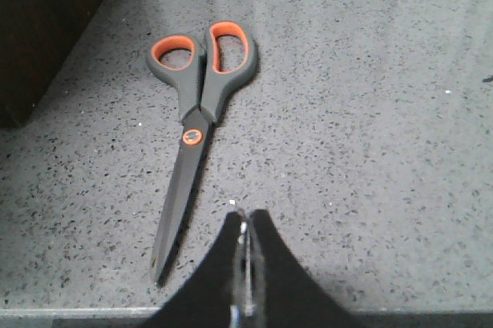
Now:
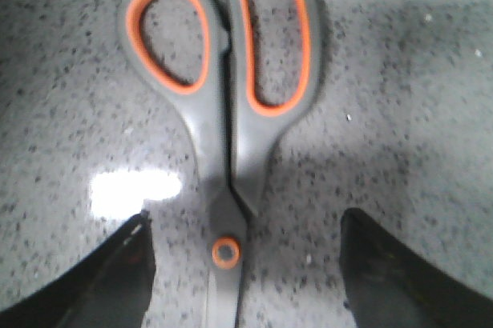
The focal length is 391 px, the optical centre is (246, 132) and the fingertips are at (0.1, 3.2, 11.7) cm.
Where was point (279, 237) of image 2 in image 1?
[231, 140]
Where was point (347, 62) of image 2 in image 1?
[273, 64]
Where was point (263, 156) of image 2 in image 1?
[220, 91]
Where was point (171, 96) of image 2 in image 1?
[170, 72]
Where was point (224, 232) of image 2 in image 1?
[193, 127]
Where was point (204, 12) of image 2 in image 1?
[192, 41]
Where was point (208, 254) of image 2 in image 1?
[181, 140]
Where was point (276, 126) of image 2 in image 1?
[229, 77]
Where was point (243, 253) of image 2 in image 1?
[204, 138]
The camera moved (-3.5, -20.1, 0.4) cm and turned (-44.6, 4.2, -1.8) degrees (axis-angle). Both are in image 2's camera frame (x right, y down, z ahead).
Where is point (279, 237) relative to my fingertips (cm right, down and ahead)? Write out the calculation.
In image 1: (231, 140)
Lens distortion: small
Corrected for the turn = (231, 140) rotated by (44.6, -4.2, 1.8) degrees = (195, -241)
Parallax in y = -241 - 237 = -478 px
Pixels from centre = -241 - 132 = -373 px
Depth = (focal length * move down - pixels from centre * move ahead) / parallax = (391 * (-20.1) - (-373) * 0.4) / (-478) = (-7859.1 - (-149.2)) / (-478) = -7709.9 / (-478) = 16.1 cm
Right of the camera = (x - centre x) * depth / focal length = (279 - 246) * 16.1 / 391 = 1.4 cm
Down from the camera = (y - centre y) * depth / focal length = (237 - 132) * 16.1 / 391 = 4.3 cm
Offset = (right, down, depth) - fingertips = (1.4, 4.3, 16.1) - (0.1, 3.2, 11.7) = (1.3, 1.1, 4.4) cm
Would closing now pinch that exact spot? no
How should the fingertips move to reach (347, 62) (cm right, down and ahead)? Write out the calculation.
In image 1: (273, 64)
Lens distortion: small
Corrected for the turn = (273, 64) rotated by (44.6, -4.2, 1.8) degrees = (262, -413)
Parallax in y = -413 - 62 = -475 px
Pixels from centre = -413 - 132 = -545 px
Depth = (focal length * move down - pixels from centre * move ahead) / parallax = (391 * (-20.1) - (-545) * 0.4) / (-475) = (-7859.1 - (-218)) / (-475) = -7641.1 / (-475) = 16.1 cm
Right of the camera = (x - centre x) * depth / focal length = (347 - 246) * 16.1 / 391 = 4.2 cm
Down from the camera = (y - centre y) * depth / focal length = (62 - 132) * 16.1 / 391 = -2.9 cm
Offset = (right, down, depth) - fingertips = (4.2, -2.9, 16.1) - (0.1, 3.2, 11.7) = (4.1, -6.1, 4.4) cm
Would closing now pinch that exact spot? no
